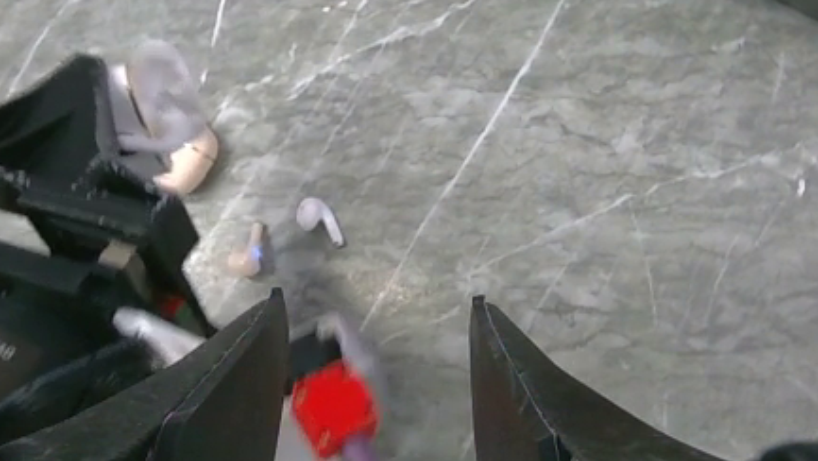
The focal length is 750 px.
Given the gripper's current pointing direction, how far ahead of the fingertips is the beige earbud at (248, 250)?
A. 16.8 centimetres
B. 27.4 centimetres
A
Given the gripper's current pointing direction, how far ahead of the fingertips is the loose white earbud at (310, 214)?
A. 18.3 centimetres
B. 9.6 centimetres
A
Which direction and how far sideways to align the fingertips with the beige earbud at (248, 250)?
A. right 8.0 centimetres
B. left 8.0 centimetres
B
